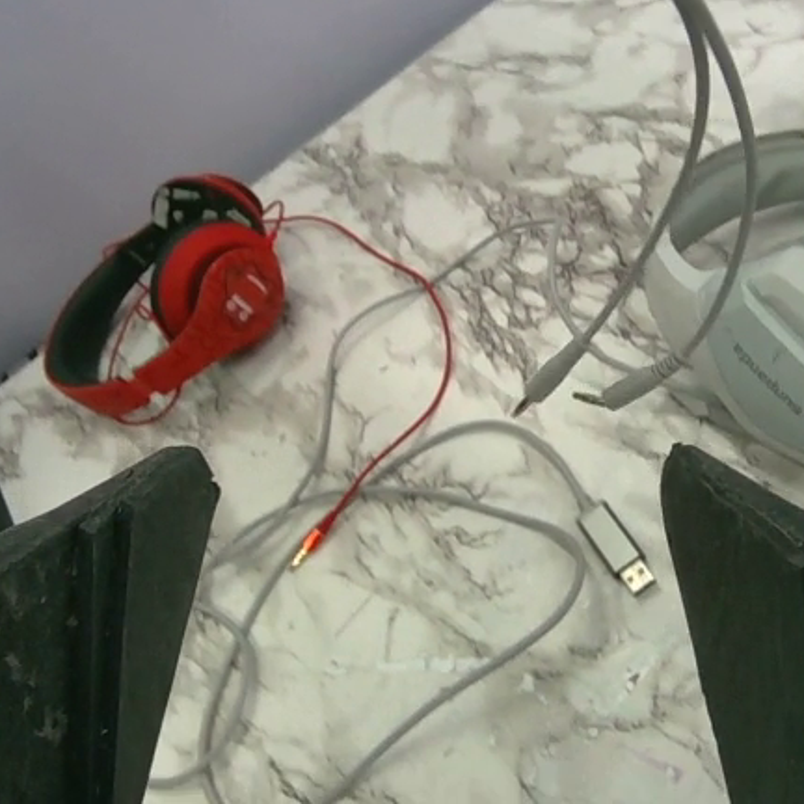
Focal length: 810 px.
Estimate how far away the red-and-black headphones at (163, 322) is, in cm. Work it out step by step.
Actual size ~ 18.2 cm
Edge pixels: (93, 408), (261, 203)
Size in pixels = sqrt((261 - 93)**2 + (408 - 203)**2) = 265 px
Depth = focal length * actual size / size in pixels = 810 * 18.2 / 265 = 55.6 cm
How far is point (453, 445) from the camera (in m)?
0.45
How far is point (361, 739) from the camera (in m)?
0.36
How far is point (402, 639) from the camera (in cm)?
38.8
